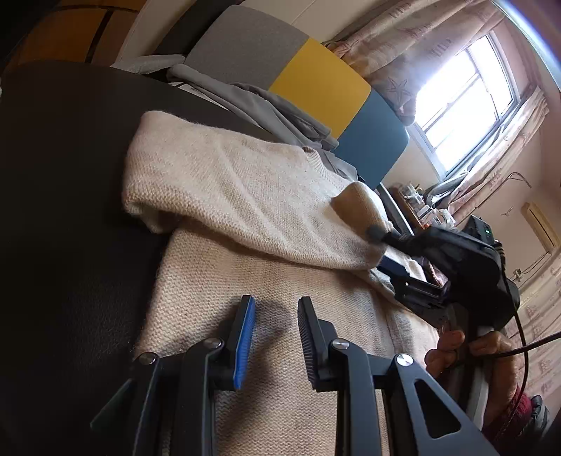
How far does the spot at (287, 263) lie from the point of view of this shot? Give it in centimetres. Maybe 16.0 centimetres.
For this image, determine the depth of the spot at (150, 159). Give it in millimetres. It's roughly 101 millimetres from the lens.
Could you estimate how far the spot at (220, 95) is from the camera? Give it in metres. The depth is 0.545 metres.
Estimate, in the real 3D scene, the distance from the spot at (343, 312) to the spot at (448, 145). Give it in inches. roughly 74.3 inches
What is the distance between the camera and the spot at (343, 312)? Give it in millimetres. Looks like 164 millimetres.
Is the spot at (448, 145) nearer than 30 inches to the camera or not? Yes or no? no
